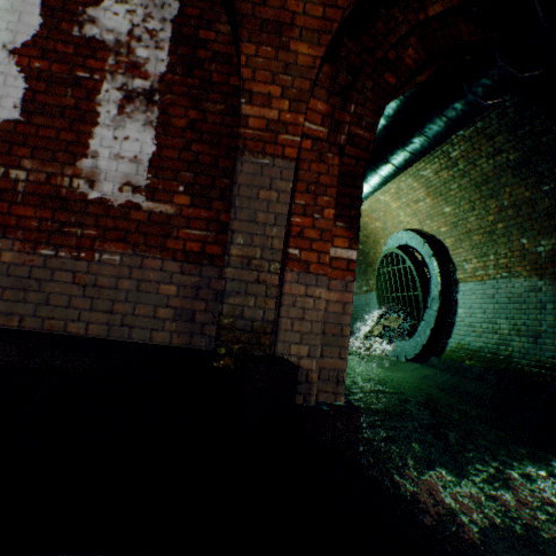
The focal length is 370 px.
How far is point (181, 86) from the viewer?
9.87ft

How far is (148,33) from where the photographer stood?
300 centimetres

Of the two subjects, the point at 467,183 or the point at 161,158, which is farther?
the point at 467,183

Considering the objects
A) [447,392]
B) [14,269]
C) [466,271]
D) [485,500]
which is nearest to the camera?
[14,269]

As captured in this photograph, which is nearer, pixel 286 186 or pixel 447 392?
pixel 286 186

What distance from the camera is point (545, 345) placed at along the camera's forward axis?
5768 mm

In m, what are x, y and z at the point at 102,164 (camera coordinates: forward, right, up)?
(2.86, -1.40, 0.90)

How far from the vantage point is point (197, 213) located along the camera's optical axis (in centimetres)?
295

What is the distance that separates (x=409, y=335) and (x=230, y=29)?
27.5ft

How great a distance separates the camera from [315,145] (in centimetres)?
304

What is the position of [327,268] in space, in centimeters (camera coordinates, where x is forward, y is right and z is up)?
(297, 40, 8)

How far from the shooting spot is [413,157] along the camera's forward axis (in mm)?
5649

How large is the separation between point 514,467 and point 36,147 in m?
5.31

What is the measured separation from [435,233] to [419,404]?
419cm

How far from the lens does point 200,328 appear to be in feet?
9.46

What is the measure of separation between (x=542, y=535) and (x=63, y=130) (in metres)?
4.52

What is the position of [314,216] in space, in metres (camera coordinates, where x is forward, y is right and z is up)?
(2.99, 0.30, 0.51)

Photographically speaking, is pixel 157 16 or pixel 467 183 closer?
pixel 157 16

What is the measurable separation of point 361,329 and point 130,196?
11242 millimetres

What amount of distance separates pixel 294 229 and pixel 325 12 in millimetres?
1717

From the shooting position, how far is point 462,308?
7779mm

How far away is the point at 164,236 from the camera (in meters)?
2.89

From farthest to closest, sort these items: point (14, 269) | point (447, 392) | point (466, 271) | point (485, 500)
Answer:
point (466, 271)
point (447, 392)
point (485, 500)
point (14, 269)
